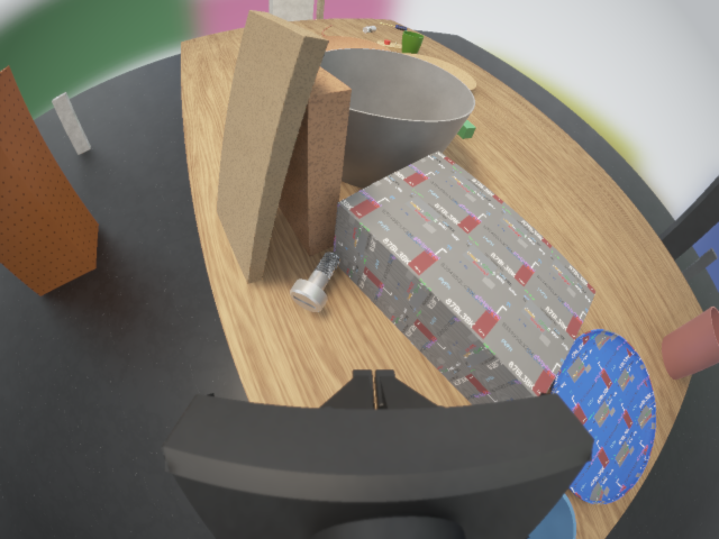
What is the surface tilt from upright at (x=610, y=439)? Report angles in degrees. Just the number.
90
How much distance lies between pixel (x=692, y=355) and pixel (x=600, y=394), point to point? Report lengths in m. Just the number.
0.24
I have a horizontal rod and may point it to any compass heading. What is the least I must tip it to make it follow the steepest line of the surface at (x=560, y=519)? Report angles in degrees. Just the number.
87
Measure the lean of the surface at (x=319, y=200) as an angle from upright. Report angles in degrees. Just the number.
0
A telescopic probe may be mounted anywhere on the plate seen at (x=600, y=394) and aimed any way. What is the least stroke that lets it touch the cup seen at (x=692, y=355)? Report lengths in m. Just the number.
0.10
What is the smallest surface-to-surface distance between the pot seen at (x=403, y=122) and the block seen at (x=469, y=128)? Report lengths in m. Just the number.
0.09
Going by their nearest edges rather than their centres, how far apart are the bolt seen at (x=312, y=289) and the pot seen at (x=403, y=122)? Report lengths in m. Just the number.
0.13
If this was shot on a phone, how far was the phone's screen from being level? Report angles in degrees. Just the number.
32
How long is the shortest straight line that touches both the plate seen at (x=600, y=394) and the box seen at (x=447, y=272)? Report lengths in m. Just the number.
0.04
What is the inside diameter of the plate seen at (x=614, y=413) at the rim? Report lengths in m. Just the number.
0.24
